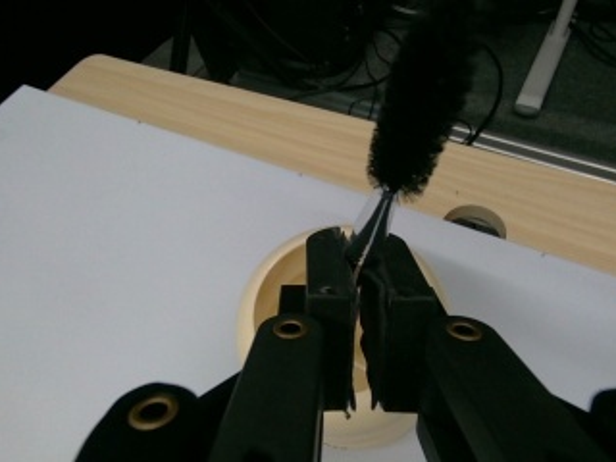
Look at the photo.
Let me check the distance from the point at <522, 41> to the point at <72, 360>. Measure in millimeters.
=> 1591 mm
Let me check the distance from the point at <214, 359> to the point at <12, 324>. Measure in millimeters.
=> 184 mm
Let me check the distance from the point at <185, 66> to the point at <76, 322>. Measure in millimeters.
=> 1194 mm
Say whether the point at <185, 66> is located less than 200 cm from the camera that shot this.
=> Yes
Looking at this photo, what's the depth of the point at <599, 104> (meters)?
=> 1.207 m
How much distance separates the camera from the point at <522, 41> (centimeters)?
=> 139.8 cm
